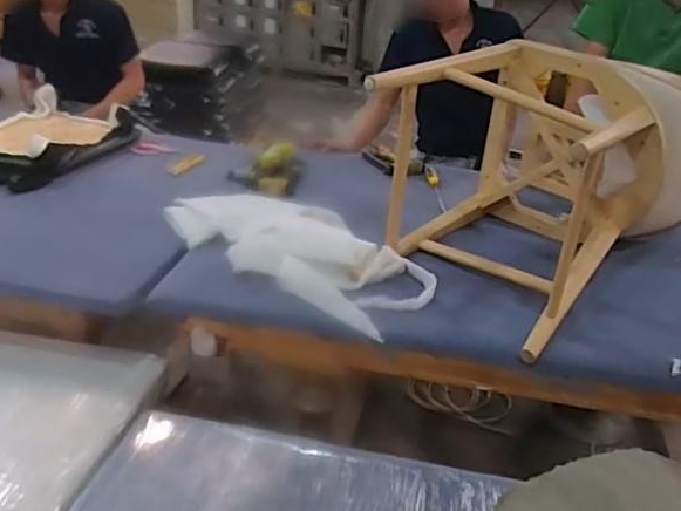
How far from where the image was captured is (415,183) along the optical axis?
1986mm

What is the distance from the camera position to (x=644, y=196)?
1486 mm

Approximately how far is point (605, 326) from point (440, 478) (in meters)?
0.499

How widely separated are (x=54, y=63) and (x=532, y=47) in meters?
1.822

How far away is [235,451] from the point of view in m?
1.196

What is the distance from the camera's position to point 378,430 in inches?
80.65

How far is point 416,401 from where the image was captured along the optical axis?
2.107m

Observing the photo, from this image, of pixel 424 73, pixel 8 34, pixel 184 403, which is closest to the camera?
pixel 424 73

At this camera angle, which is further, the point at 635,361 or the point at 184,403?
the point at 184,403

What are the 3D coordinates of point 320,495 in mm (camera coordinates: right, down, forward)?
(-31, 390, 1090)

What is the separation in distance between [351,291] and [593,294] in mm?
533

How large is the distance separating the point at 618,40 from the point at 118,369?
63.65 inches

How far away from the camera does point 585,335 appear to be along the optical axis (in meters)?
1.308

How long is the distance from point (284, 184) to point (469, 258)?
1.893 feet

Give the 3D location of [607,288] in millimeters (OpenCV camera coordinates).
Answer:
(600, 75, 1452)

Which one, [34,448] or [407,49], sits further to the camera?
[407,49]

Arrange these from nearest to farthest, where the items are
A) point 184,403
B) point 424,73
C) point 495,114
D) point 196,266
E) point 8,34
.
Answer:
point 424,73 → point 196,266 → point 495,114 → point 184,403 → point 8,34

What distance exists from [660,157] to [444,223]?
514 mm

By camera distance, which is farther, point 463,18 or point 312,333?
point 463,18

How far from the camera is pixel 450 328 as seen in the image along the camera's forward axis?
1348 millimetres

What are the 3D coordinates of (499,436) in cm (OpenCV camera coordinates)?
(51.1, 58.0, 210.6)

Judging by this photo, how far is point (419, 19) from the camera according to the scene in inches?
81.53

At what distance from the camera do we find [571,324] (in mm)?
1348
